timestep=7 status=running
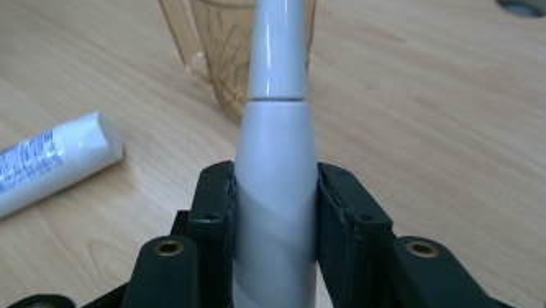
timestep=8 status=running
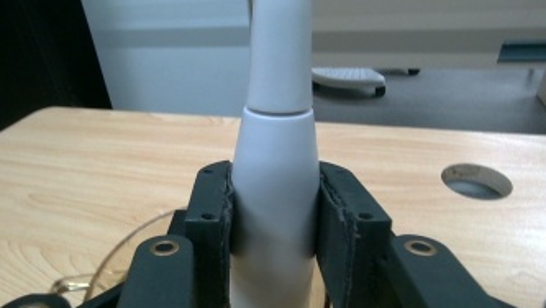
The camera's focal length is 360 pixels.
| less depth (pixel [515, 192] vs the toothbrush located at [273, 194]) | The toothbrush located at [273, 194]. |
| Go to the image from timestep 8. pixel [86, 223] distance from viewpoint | 28 cm. |
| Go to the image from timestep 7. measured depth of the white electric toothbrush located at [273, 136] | 9 cm. |
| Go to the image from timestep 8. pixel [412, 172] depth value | 32 cm. |
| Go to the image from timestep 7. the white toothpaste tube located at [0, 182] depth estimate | 21 cm. |
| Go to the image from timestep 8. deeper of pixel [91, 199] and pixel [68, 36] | Pixel [68, 36]. |
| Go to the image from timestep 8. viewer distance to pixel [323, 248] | 9 cm. |
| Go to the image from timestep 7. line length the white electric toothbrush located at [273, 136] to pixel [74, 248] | 19 cm. |
